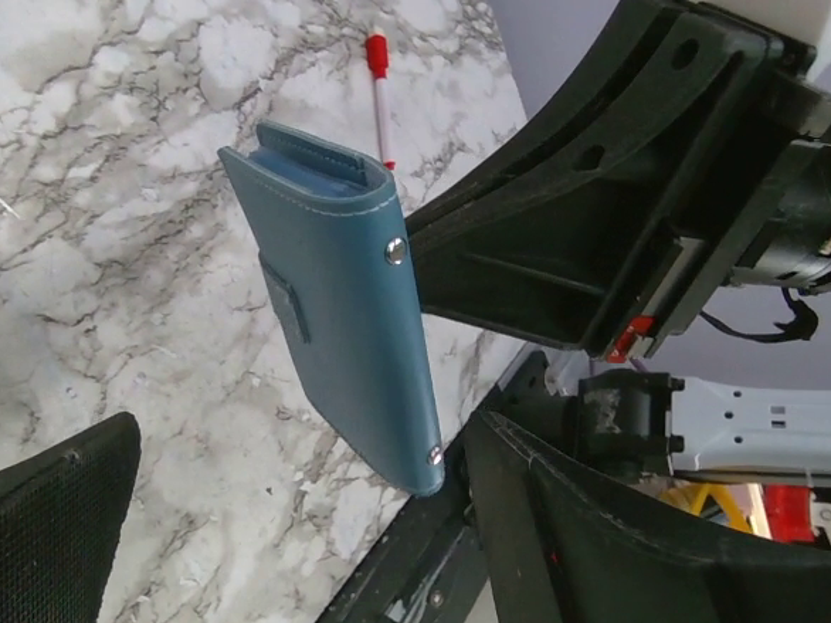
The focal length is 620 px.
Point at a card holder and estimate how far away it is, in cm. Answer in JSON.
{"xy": [315, 190], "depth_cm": 14.8}
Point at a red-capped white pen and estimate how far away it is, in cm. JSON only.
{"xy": [377, 46], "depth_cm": 47.8}
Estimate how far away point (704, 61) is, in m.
0.152
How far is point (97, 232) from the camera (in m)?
0.309
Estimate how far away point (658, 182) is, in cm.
17.2
